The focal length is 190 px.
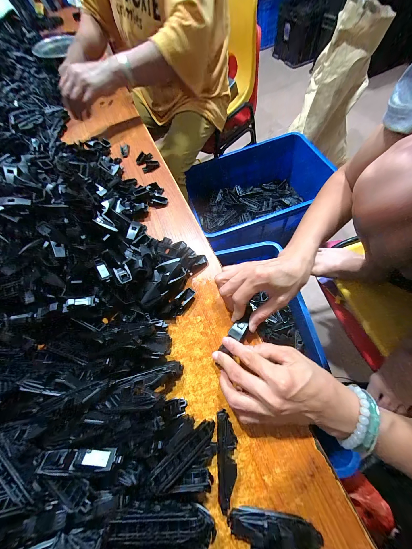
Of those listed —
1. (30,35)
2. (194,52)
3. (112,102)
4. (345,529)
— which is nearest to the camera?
(345,529)

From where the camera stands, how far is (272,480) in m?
0.20

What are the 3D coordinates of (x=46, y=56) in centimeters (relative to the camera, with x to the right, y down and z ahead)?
(-62.4, -85.3, 74.9)

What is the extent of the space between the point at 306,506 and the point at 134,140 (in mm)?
703

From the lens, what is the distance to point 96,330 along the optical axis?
267 millimetres

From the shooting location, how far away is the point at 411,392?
35.4 cm

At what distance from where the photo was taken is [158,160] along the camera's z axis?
44.6 centimetres

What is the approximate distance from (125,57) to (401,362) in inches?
35.16

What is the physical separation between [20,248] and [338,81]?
1.14 m

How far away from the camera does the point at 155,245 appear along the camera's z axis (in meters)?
0.33

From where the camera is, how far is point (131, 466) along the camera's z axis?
0.18 m

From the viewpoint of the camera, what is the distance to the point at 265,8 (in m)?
1.58

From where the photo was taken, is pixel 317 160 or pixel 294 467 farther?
pixel 317 160

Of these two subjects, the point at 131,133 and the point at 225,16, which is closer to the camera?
the point at 131,133

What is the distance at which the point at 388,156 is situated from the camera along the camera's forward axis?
18.8 cm

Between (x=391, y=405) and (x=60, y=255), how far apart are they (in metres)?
0.64

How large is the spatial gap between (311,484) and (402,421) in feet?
0.37

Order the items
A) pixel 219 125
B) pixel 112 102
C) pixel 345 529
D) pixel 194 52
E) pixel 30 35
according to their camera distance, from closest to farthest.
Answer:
pixel 345 529, pixel 194 52, pixel 112 102, pixel 219 125, pixel 30 35

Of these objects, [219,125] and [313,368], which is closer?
[313,368]

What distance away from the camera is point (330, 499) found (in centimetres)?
18.6

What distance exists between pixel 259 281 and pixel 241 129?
995 millimetres

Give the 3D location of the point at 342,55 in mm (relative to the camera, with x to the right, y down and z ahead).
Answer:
(502, -805, 702)

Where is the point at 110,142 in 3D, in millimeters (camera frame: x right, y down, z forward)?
(-250, -343, 499)
